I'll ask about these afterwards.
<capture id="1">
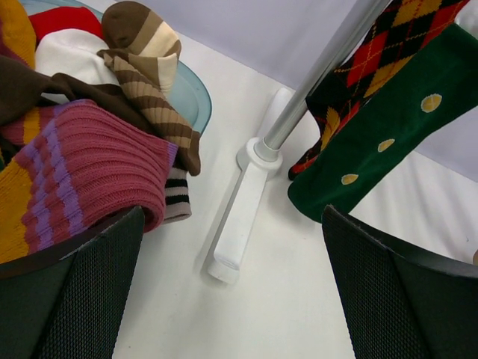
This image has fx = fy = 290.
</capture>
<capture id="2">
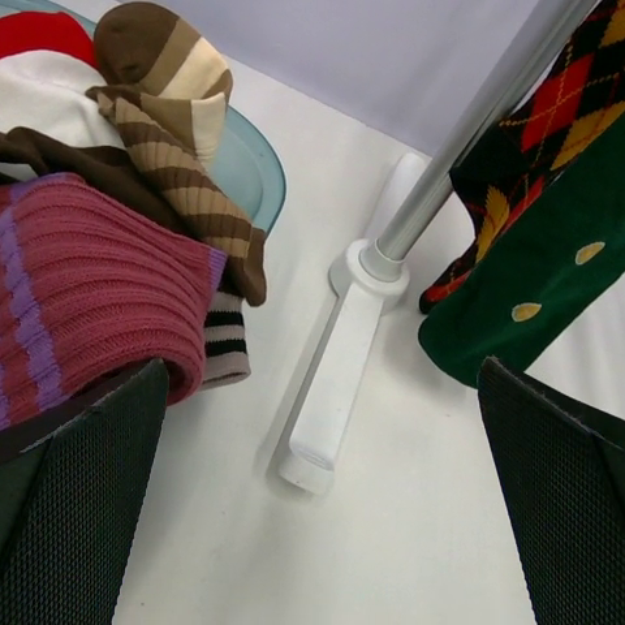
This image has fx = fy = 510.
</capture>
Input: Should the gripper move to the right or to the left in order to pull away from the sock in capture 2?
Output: right
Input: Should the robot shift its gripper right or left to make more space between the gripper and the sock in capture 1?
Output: right
